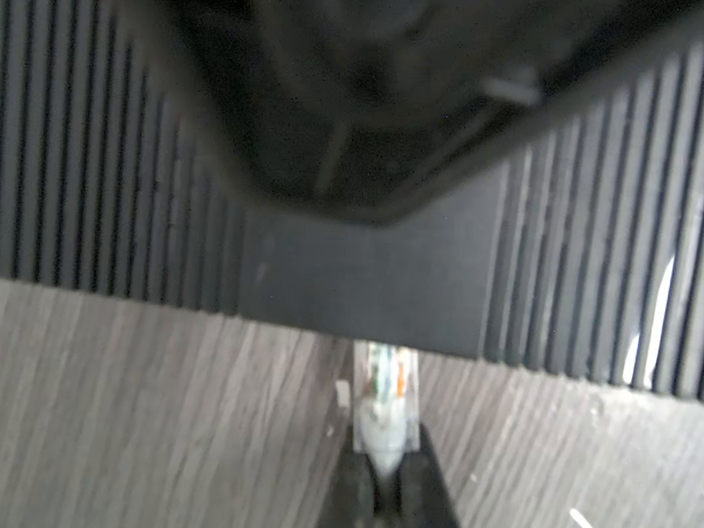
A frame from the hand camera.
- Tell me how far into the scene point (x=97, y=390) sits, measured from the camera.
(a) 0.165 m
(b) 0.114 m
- (b)
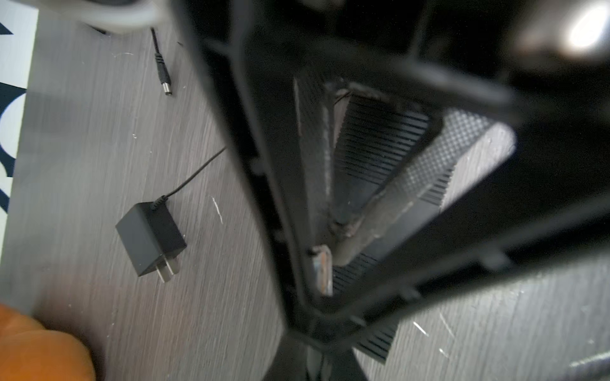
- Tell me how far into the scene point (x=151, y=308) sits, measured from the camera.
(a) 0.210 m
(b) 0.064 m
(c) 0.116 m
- (a)
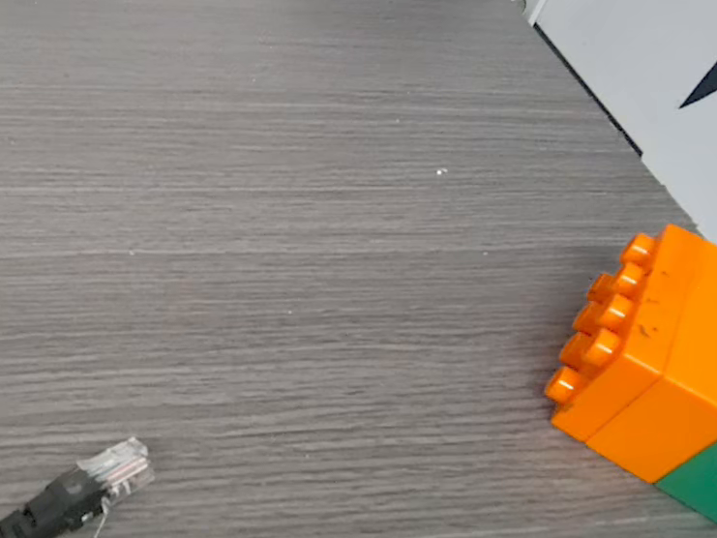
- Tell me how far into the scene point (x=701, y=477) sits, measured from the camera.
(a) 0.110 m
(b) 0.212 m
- (b)
